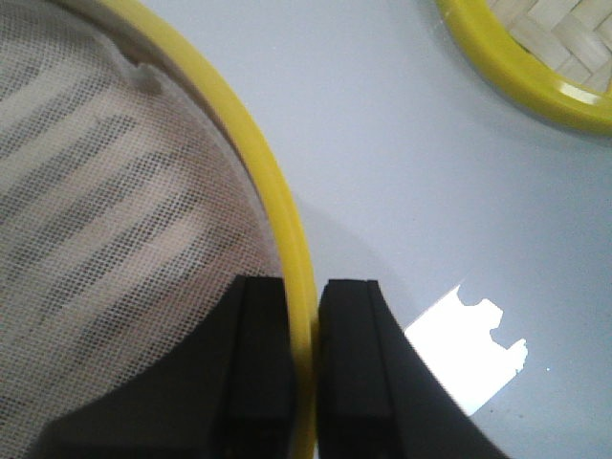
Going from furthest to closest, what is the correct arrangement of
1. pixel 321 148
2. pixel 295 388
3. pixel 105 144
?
pixel 321 148 > pixel 105 144 > pixel 295 388

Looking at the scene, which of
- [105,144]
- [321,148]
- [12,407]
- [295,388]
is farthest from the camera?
[321,148]

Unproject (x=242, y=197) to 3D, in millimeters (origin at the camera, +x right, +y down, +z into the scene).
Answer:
(-21, -4, 154)

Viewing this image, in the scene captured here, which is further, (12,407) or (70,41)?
(70,41)

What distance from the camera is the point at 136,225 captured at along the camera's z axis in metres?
0.15

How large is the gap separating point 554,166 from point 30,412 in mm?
258

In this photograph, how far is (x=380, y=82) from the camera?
0.26 metres

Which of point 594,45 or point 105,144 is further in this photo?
point 594,45

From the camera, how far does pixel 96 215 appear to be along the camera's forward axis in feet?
0.50

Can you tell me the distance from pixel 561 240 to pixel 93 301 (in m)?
0.23

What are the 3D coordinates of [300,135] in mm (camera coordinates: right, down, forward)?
(-3, -38, 245)

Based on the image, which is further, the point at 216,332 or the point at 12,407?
the point at 12,407

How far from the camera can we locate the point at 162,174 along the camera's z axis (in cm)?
15.6

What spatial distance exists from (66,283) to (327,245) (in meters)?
0.12

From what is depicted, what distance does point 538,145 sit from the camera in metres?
0.26

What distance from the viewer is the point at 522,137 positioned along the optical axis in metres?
0.26

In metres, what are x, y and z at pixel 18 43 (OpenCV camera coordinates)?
(-0.095, -0.055, 0.156)

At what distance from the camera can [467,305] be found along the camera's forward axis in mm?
236

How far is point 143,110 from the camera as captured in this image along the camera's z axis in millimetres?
158

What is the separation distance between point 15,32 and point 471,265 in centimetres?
21.8

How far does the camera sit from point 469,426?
0.228 feet

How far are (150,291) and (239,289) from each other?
2.10 inches

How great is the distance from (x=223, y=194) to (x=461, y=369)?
152mm
